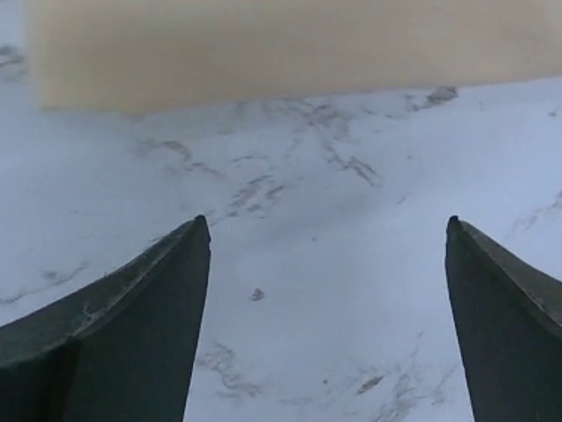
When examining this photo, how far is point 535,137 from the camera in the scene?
23.2 centimetres

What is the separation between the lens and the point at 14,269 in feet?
0.548

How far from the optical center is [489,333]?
110mm

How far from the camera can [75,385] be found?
79 millimetres

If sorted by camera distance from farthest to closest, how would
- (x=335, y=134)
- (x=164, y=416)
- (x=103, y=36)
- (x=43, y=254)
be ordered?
(x=335, y=134)
(x=43, y=254)
(x=103, y=36)
(x=164, y=416)

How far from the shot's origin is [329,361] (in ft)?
0.778

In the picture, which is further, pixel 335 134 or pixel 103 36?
pixel 335 134

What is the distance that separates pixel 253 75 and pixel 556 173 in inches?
6.25

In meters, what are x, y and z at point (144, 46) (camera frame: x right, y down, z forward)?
(-0.034, -0.041, 0.146)

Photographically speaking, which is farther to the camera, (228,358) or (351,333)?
(351,333)

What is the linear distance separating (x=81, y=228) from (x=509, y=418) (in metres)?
0.122

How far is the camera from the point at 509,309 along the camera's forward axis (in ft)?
0.317

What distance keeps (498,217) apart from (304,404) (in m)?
0.113

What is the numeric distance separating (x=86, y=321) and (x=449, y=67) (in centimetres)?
13.8

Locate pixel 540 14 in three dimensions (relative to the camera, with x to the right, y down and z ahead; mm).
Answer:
(86, -65, 181)

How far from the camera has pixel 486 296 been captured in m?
0.111

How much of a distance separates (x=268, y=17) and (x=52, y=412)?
0.113 m

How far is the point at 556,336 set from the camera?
7.8cm

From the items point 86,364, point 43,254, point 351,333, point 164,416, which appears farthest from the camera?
point 351,333

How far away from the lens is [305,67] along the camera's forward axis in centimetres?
16.4

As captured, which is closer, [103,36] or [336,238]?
[103,36]

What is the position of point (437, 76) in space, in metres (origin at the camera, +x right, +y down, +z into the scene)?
(0.051, -0.043, 0.182)

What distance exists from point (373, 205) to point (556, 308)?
0.408ft
